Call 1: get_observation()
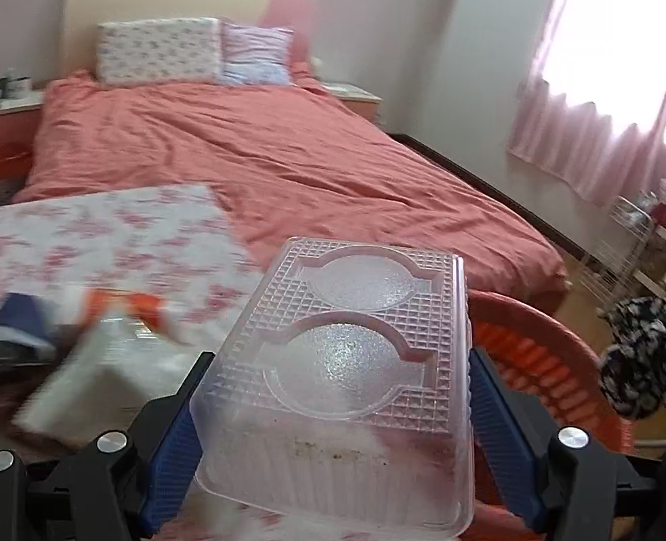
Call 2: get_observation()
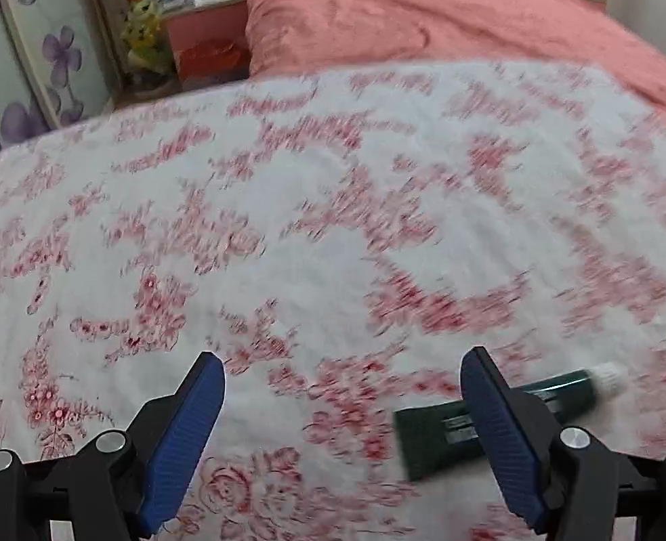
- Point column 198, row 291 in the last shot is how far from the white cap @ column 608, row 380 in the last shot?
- 0.17 m
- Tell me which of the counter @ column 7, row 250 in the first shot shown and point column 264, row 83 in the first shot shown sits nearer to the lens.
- the counter @ column 7, row 250 in the first shot shown
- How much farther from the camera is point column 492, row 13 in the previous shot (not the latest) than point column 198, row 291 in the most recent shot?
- 2.23 m
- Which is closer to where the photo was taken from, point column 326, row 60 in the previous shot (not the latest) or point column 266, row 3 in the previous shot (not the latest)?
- point column 266, row 3 in the previous shot (not the latest)
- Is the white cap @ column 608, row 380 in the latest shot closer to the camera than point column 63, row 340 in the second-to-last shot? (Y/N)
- Y
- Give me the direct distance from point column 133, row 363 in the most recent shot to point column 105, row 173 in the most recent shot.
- 0.14 m
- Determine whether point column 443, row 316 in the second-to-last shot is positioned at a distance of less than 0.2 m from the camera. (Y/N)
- Y
